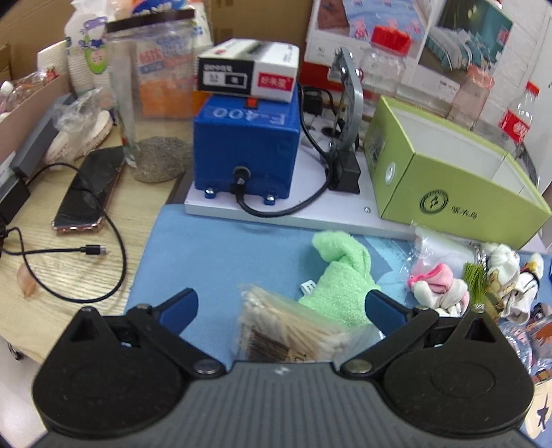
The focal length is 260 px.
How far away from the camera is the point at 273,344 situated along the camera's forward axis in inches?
5.40

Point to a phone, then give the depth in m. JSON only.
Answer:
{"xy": [90, 190], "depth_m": 0.243}

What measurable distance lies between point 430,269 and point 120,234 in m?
0.321

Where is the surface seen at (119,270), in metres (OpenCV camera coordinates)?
(-0.152, 0.038, 0.202)

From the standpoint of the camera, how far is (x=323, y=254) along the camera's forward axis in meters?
0.205

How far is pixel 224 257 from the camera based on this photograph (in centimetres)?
22.3

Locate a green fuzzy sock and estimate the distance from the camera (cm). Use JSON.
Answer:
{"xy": [340, 276], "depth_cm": 17.5}

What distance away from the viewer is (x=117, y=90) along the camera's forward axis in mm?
187

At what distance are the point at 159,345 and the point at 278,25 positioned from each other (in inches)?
17.64

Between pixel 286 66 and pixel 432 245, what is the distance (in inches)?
9.03

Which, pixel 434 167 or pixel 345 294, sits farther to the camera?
pixel 434 167

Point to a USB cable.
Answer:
(93, 250)

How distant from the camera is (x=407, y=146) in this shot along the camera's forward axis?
0.212 m

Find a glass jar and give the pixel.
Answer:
(152, 97)

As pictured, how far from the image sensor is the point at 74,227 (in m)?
0.209

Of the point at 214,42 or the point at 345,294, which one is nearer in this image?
the point at 345,294

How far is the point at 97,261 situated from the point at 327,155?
282 millimetres

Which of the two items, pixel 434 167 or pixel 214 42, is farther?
pixel 214 42

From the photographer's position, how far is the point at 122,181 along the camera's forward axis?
273 mm

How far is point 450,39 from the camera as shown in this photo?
11.66 inches

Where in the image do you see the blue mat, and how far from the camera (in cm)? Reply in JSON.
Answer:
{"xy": [214, 248], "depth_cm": 22.7}

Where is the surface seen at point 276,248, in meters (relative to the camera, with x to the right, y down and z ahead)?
(-0.007, 0.018, 0.238)
